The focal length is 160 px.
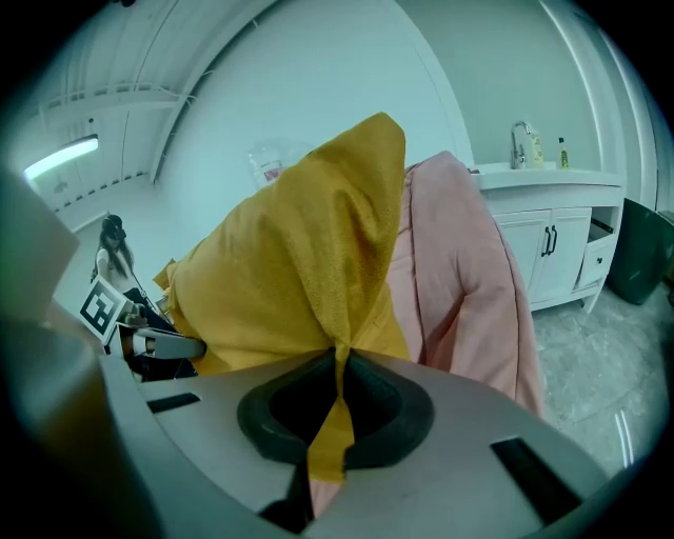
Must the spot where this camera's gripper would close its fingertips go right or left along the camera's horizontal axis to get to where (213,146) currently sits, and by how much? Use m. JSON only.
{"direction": "left", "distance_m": 0.878}

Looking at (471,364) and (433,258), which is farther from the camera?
(433,258)

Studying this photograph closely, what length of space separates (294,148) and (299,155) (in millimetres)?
53

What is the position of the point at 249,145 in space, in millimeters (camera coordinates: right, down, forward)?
(-546, -756, 736)

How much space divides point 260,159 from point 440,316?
1.097 metres

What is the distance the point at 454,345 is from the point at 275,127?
1.502 m

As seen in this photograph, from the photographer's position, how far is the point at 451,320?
0.806ft

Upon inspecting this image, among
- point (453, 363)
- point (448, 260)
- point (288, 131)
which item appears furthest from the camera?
point (288, 131)

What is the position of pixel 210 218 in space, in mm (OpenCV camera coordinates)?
(-1037, -419, 1033)

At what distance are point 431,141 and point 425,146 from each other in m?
0.044

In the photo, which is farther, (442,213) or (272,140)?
(272,140)

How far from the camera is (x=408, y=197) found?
0.360 meters

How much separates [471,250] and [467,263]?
0.077 feet

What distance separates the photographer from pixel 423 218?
0.311 metres

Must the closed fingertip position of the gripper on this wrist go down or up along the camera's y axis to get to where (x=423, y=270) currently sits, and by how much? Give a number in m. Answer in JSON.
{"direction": "up", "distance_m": 0.054}

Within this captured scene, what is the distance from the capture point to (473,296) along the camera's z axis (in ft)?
0.645

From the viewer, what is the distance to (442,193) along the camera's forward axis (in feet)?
0.877

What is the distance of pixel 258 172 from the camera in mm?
773

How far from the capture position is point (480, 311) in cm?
17.9

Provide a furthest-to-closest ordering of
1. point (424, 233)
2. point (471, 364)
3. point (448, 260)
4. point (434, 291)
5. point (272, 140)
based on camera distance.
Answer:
point (272, 140)
point (424, 233)
point (434, 291)
point (448, 260)
point (471, 364)

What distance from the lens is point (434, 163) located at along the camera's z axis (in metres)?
0.296

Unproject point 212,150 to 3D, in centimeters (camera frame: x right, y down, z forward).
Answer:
(-89.5, -85.1, 77.4)

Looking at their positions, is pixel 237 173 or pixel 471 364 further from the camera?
pixel 237 173

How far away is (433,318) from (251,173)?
3.669 feet

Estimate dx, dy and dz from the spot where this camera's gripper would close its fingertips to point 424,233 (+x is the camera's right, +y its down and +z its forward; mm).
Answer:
(187, -132, 200)

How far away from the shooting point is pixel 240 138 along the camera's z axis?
2.376 ft

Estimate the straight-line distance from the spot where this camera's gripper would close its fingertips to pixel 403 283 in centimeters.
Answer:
27.7
